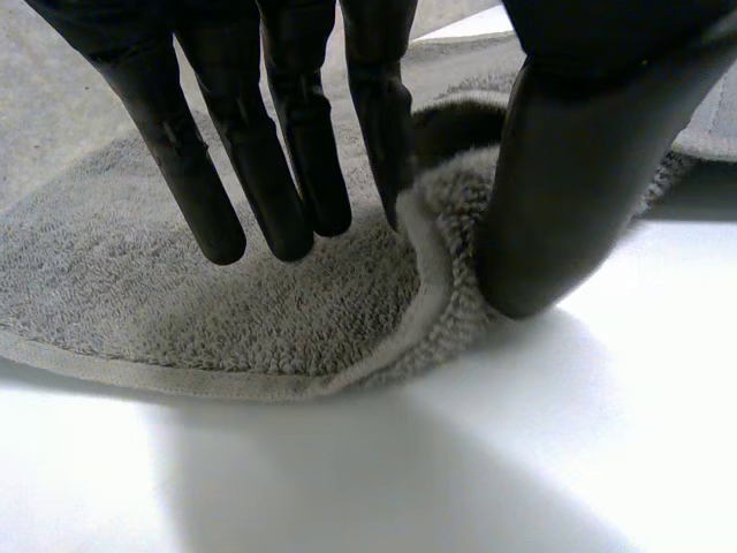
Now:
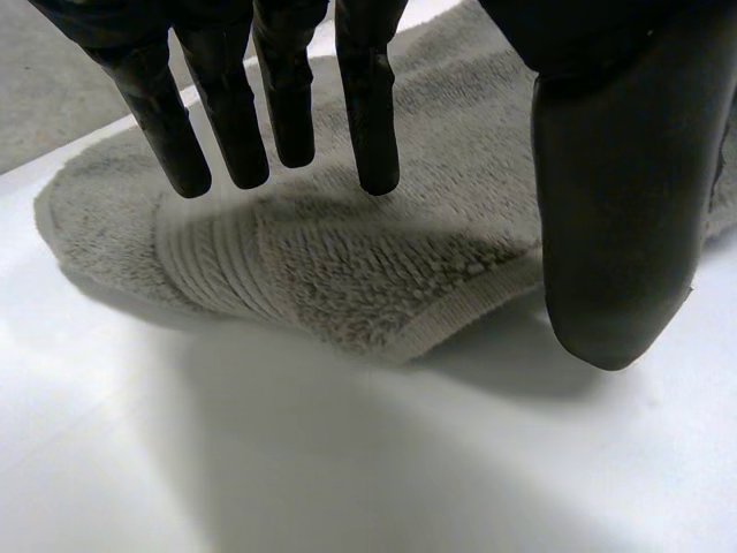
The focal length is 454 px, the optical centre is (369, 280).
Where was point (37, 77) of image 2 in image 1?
[96, 97]
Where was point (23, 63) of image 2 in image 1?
[84, 83]
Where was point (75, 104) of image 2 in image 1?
[130, 124]
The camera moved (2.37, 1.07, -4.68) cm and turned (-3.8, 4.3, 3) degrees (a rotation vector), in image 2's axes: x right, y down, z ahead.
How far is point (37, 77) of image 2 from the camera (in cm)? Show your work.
Match in image 1: (96, 97)
Lens distortion: small
Corrected for the turn = (96, 97) rotated by (3.8, -4.3, -3) degrees = (27, 67)
Disparity in x = 27 − 37 = -10 px
Pixels from centre = 27 − 369 = -342 px
Depth = (focal length × move right − pixels from centre × move ahead) ÷ disparity = (454 × 2.37 − (-342) × (-4.68)) ÷ (-10) = (1075.98 − 1600.56) ÷ (-10) = -524.58 ÷ (-10) = 52.5 cm
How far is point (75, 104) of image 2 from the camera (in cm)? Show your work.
Match in image 1: (130, 124)
Lens distortion: small
Corrected for the turn = (130, 124) rotated by (3.8, -4.3, -3) degrees = (68, 96)
Disparity in y = 96 − 104 = -8 px, too small to triangulate
Depth ≈ 55.7 cm
